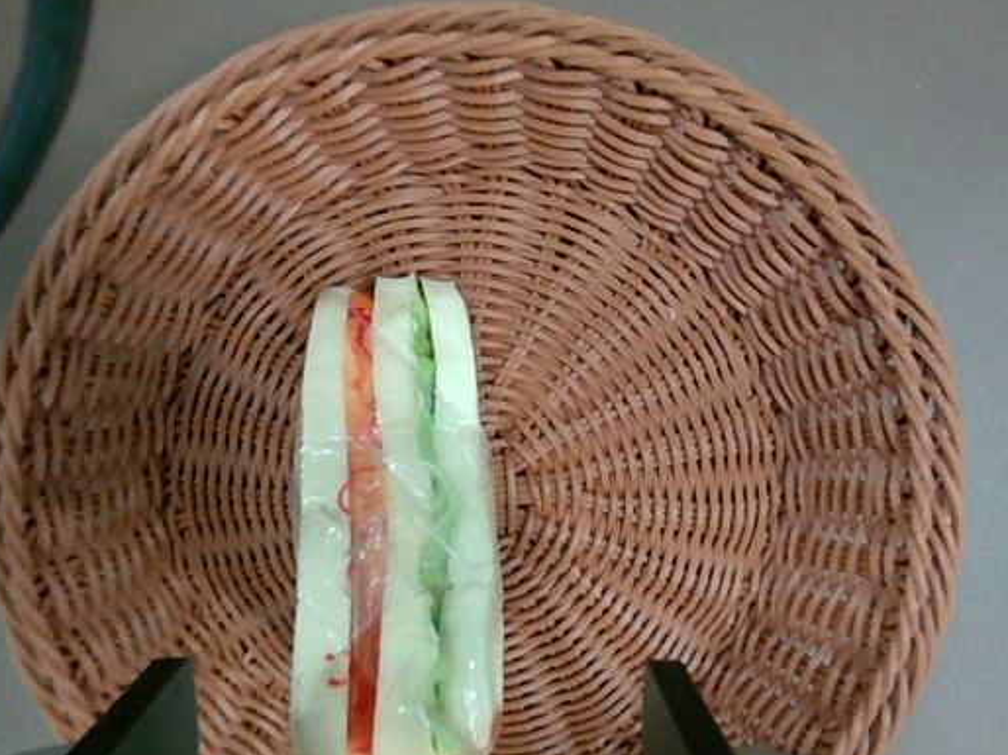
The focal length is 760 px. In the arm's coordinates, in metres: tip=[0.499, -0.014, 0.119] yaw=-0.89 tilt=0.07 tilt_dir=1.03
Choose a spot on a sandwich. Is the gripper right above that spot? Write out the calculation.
Sandwich: at (395, 557)
Going straight down, the gripper lands at: (427, 663)
Offset right in the picture ≈ -0.009 m
Offset up in the picture ≈ 0.019 m
Picture right, in the arm's axes = (cos(yaw), sin(yaw)) = (cos(-0.89), sin(-0.89)) = (0.629, -0.777)
Picture up, in the arm's axes = (-sin(yaw), cos(yaw)) = (0.777, 0.629)
Move = offset right · picture right + offset up · picture up = -0.009 · (0.629, -0.777) + 0.019 · (0.777, 0.629) = (0.009, 0.019) m
Target = tip + move = (0.499, -0.014) + (0.009, 0.019) = (0.508, 0.005) m
Length of the move = √(0.009² + 0.019²) = 0.021 m
Lined up (within 0.02 m)? 0.021 ≥ 0.02, so no
